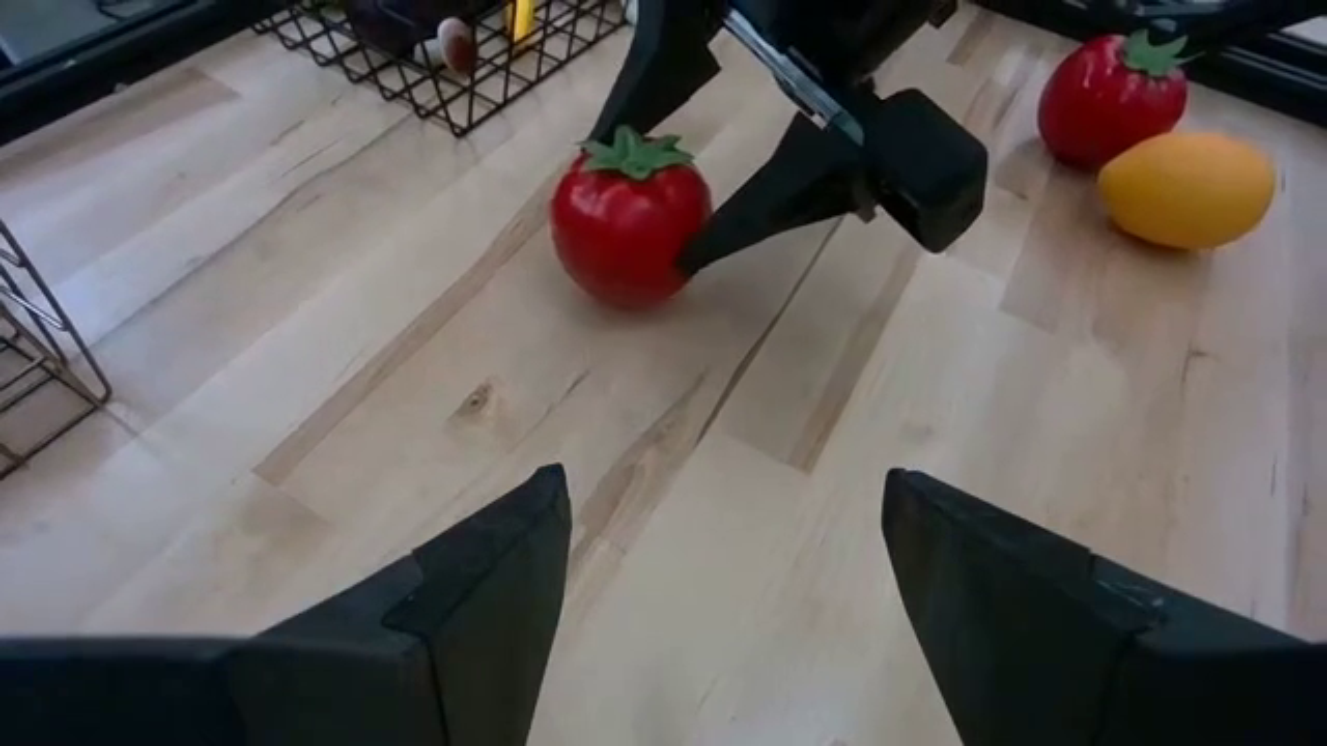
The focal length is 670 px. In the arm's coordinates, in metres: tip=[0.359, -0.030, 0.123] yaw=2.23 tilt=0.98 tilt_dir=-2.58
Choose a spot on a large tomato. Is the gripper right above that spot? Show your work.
Large tomato: pixel (629, 210)
Spot straight below the gripper: (646, 676)
Gap right in the image ≈ -0.016 m
Gap up in the image ≈ 0.154 m
Image right, in the arm's axes = (cos(yaw), sin(yaw)) = (cos(2.23), sin(2.23)) = (-0.612, 0.790)
Image up, in the arm's axes = (-sin(yaw), cos(yaw)) = (-0.790, -0.612)
Move = gap right × image right + gap up × image up = -0.016 × (-0.612, 0.790) + 0.154 × (-0.790, -0.612) = (-0.112, -0.107) m
Goal = tip + move = (0.359, -0.030) + (-0.112, -0.107) = (0.247, -0.137) m
Length of the move = √((-0.112)² + (-0.107)²) = 0.155 m
Lined up (within 0.02 m)? 0.155 ≥ 0.02, so no
